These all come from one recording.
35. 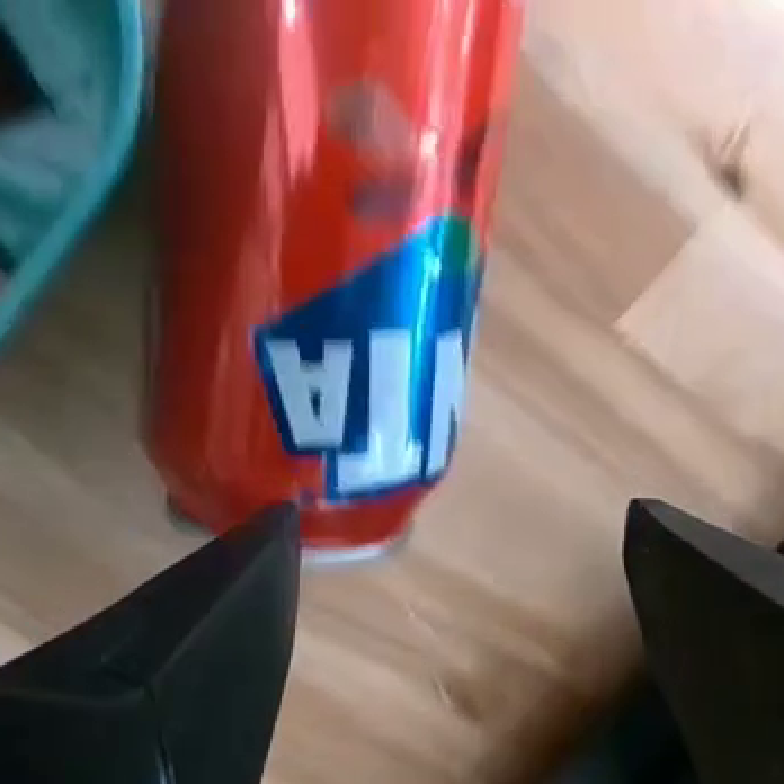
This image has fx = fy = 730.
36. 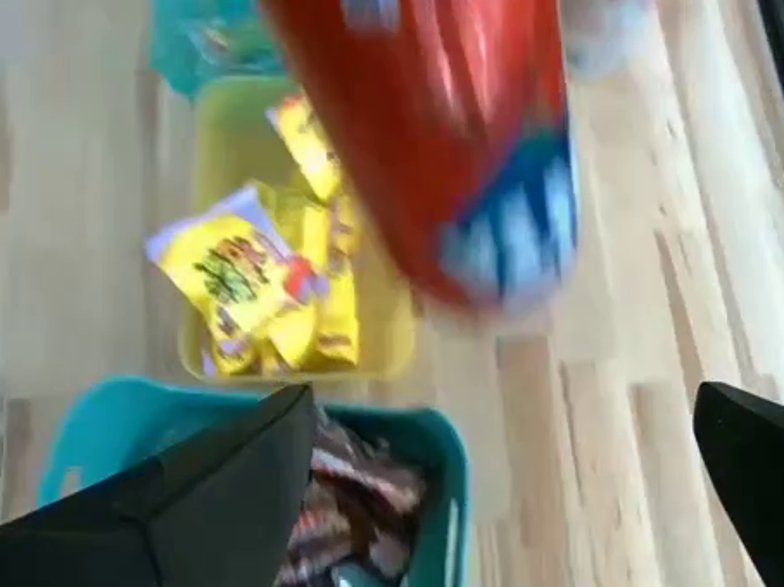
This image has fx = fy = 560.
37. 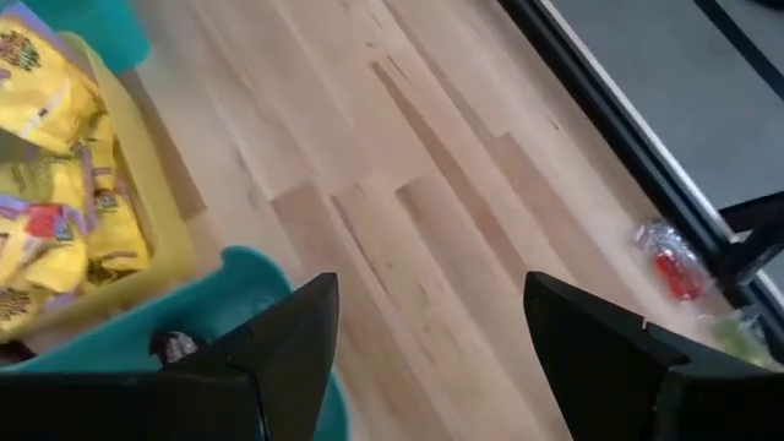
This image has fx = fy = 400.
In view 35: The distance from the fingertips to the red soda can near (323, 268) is 4.7 centimeters.
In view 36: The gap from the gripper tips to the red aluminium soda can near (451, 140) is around 5.4 centimeters.
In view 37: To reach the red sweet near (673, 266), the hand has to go right.
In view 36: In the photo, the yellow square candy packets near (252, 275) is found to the left of the gripper.
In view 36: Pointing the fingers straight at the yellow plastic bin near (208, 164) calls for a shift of 16.5 centimeters to the left and 2.0 centimeters up.
